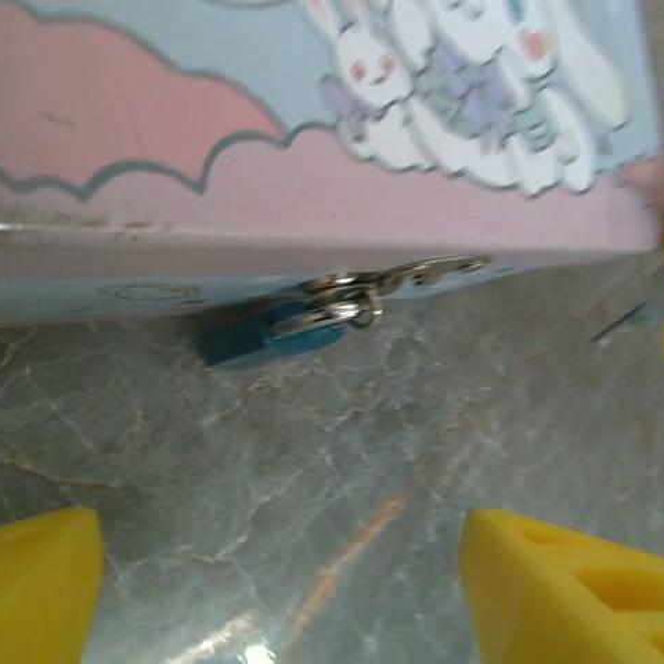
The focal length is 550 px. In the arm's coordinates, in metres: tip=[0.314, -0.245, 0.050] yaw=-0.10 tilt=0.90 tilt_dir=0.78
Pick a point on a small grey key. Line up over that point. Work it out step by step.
Small grey key: pixel (657, 295)
Where the gripper would land: (174, 512)
Gap right in the image: about 0.090 m
Gap up in the image: about 0.049 m
Image right, in the arm's axes = (cos(yaw), sin(yaw)) = (cos(-0.10), sin(-0.10)) = (0.995, -0.100)
Image up, in the arm's axes = (-sin(yaw), cos(yaw)) = (0.100, 0.995)
Move = gap right * image right + gap up * image up = 0.090 * (0.995, -0.100) + 0.049 * (0.100, 0.995) = (0.094, 0.040) m
New position = tip + move = (0.314, -0.245) + (0.094, 0.040) = (0.408, -0.205) m
Length of the move = sqrt(0.094^2 + 0.040^2) = 0.102 m
Lined up before the move (within 0.02 m)? 0.102 >= 0.02, so no
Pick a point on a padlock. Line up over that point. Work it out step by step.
Padlock: pixel (252, 339)
Where the gripper would land: (174, 512)
Gap right in the image: about 0.004 m
Gap up in the image: about 0.038 m
Image right, in the arm's axes = (cos(yaw), sin(yaw)) = (cos(-0.10), sin(-0.10)) = (0.995, -0.100)
Image up, in the arm's axes = (-sin(yaw), cos(yaw)) = (0.100, 0.995)
Move = gap right * image right + gap up * image up = 0.004 * (0.995, -0.100) + 0.038 * (0.100, 0.995) = (0.008, 0.037) m
New position = tip + move = (0.314, -0.245) + (0.008, 0.037) = (0.322, -0.208) m
Length of the move = sqrt(0.008^2 + 0.037^2) = 0.038 m
Lined up before the move (within 0.02 m)? 0.038 >= 0.02, so no
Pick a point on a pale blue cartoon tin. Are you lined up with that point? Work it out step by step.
Pale blue cartoon tin: pixel (114, 126)
Where the gripper would land: (174, 512)
Gap right in the image: about -0.046 m
Gap up in the image: about 0.044 m
Image right, in the arm's axes = (cos(yaw), sin(yaw)) = (cos(-0.10), sin(-0.10)) = (0.995, -0.100)
Image up, in the arm's axes = (-sin(yaw), cos(yaw)) = (0.100, 0.995)
Move = gap right * image right + gap up * image up = -0.046 * (0.995, -0.100) + 0.044 * (0.100, 0.995) = (-0.041, 0.048) m
New position = tip + move = (0.314, -0.245) + (-0.041, 0.048) = (0.273, -0.197) m
Length of the move = sqrt((-0.041)^2 + 0.048^2) = 0.063 m
Lined up (within 0.02 m)? 0.063 >= 0.02, so no
